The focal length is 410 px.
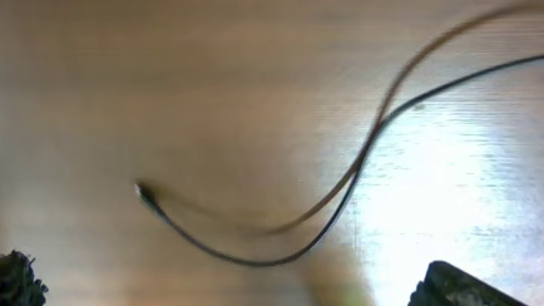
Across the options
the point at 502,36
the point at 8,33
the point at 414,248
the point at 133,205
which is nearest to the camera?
the point at 8,33

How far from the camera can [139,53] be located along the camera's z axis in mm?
261

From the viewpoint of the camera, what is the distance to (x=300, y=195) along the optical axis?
0.32 m

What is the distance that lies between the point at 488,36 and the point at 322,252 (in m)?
0.20

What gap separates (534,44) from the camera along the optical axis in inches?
10.96

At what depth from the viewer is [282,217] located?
330 mm

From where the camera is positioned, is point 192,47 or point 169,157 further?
point 169,157

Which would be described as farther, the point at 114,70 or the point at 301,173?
the point at 301,173

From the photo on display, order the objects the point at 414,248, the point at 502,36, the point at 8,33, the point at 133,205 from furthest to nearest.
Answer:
the point at 414,248
the point at 133,205
the point at 502,36
the point at 8,33

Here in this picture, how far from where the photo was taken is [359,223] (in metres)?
0.34

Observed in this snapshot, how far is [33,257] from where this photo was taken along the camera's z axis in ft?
1.10

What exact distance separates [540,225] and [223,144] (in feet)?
0.86

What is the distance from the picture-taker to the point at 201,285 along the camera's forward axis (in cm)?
36.0

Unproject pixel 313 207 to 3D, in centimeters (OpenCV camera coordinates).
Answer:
(3.2, 4.2, 32.8)

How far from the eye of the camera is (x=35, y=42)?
25.2 cm

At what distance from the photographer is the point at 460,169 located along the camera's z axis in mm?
321

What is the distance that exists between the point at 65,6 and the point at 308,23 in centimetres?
15.7

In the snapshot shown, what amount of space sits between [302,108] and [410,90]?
74mm

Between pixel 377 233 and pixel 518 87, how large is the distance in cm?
14.7

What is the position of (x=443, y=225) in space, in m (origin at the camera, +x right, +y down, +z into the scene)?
(0.136, 0.057, 0.344)

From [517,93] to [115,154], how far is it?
28.7 centimetres

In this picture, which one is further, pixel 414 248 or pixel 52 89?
pixel 414 248

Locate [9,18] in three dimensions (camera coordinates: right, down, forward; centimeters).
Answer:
(-17.1, -8.8, 24.3)
